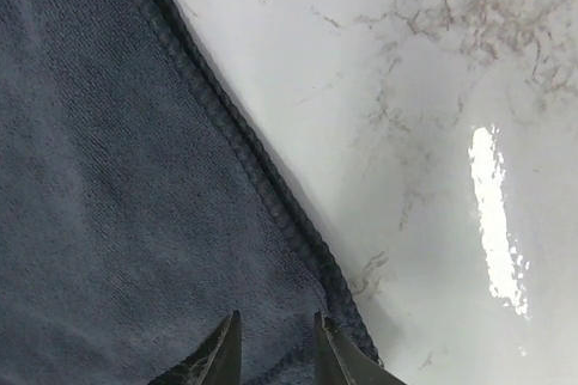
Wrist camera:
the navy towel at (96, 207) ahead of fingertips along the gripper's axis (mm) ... 48
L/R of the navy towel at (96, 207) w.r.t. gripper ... left
